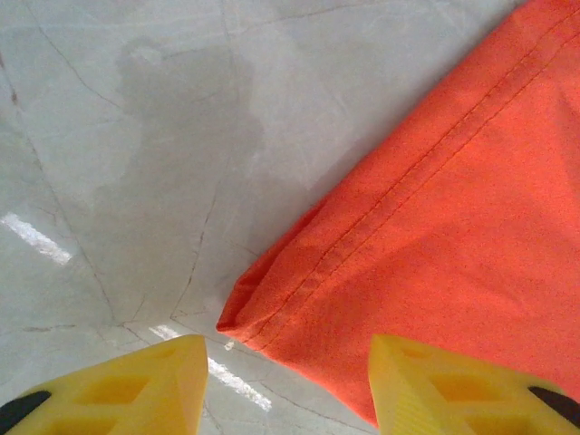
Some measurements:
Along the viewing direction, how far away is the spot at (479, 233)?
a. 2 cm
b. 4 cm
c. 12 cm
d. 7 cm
c.
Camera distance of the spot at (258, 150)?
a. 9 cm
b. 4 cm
a.
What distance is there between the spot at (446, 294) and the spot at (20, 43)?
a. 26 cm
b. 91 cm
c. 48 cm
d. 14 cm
d.
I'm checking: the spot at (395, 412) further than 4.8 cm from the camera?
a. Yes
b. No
a.
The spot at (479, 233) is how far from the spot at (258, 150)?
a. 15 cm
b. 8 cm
b.
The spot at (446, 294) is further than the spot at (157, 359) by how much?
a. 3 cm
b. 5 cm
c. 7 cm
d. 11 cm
b.
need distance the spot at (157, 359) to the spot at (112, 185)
4 cm
